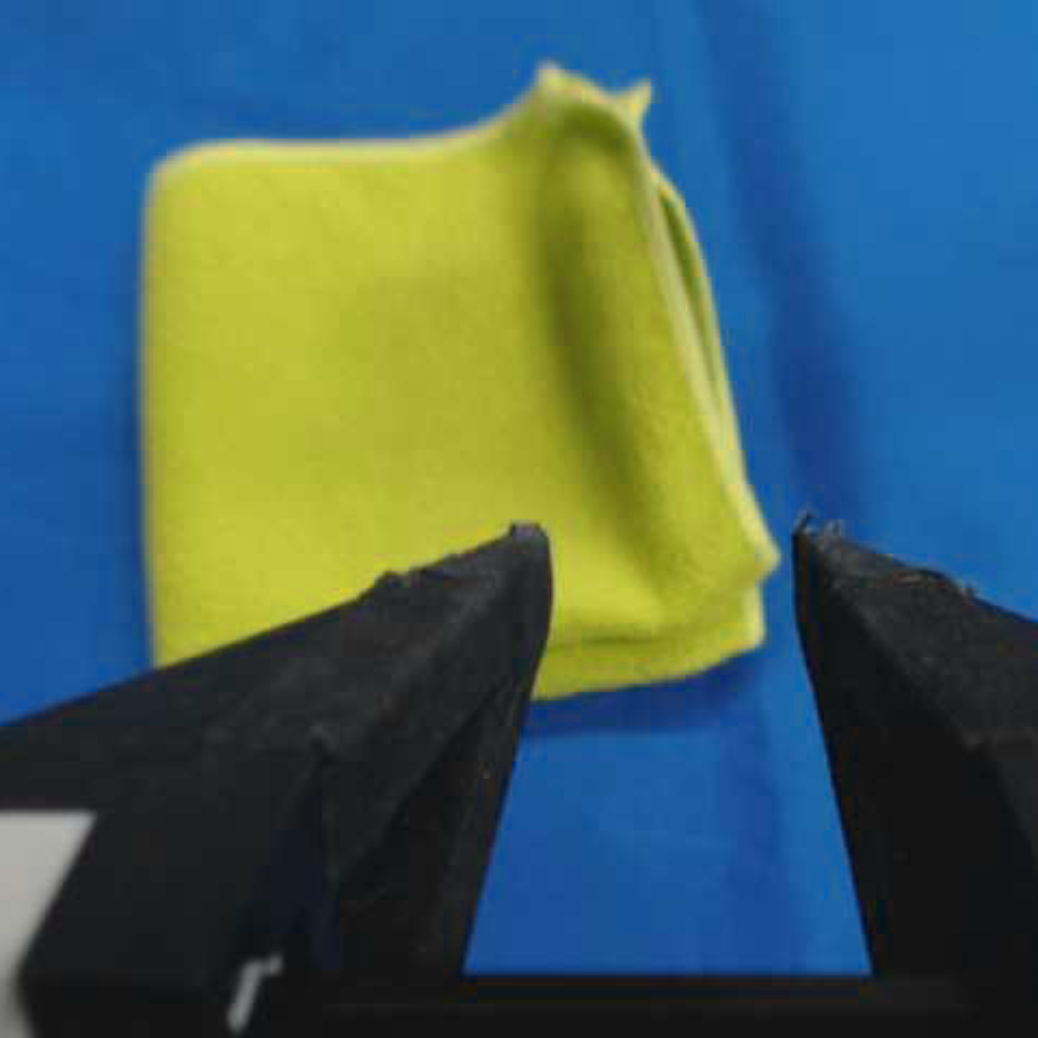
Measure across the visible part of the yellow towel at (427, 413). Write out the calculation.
Physical span ≈ 13.5 cm
Edges: (145, 477), (721, 348)
Span in the image = √((721 − 145)² + (477 − 348)²) = 590 px
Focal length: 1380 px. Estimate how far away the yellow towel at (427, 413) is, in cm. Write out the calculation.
Distance = focal length × physical span ÷ span in the image = 1380 × 13.5 ÷ 590 = 31.6 cm
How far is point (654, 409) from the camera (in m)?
0.292
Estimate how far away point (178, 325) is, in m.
0.326
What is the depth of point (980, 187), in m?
0.342
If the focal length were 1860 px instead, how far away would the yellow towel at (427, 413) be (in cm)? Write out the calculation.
Distance = focal length × physical span ÷ span in the image = 1860 × 13.5 ÷ 590 = 42.6 cm
